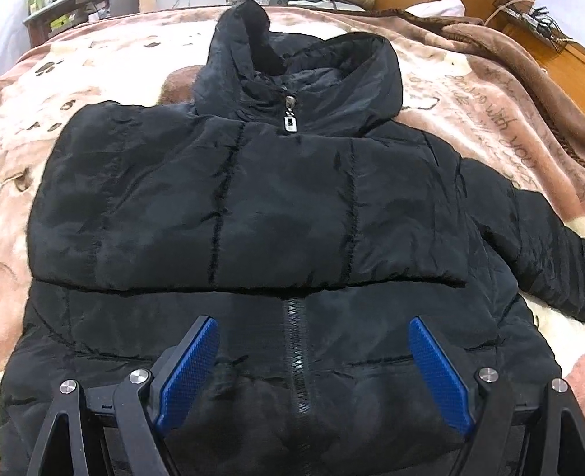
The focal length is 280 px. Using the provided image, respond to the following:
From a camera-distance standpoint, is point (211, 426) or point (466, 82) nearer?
point (211, 426)

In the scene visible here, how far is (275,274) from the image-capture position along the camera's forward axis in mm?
183

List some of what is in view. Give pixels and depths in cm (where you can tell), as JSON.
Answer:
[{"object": "black hooded puffer jacket", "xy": [246, 206], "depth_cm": 18.6}, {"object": "cluttered desk", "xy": [80, 2]}]

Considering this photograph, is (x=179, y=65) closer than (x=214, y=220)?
No

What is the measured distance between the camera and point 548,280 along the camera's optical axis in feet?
0.691

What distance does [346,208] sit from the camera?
0.202m

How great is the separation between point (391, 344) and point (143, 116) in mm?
257

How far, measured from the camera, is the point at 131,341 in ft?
0.486

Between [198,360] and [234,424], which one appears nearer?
[198,360]

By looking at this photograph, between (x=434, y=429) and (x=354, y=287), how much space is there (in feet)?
0.384

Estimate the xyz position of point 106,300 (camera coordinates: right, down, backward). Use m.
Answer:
(-0.129, 0.042, -0.157)

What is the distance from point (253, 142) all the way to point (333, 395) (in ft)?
0.622

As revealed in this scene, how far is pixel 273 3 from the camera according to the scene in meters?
1.099

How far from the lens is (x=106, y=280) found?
16.1 cm

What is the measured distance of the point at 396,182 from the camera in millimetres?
221

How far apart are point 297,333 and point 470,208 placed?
8.40 inches

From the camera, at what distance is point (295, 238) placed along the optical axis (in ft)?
0.614

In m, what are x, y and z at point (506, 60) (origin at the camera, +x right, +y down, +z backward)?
(0.515, -0.446, -0.424)
